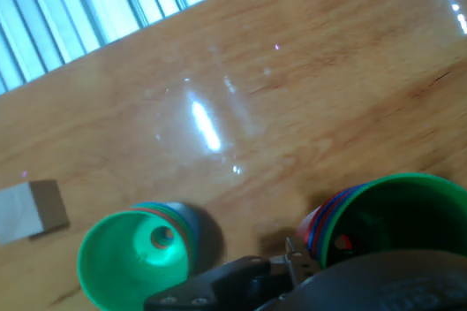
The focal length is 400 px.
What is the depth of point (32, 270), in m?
0.421
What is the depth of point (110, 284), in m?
0.309
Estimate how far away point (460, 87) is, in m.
0.406
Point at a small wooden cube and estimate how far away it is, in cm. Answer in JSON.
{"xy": [25, 208], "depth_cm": 36.8}
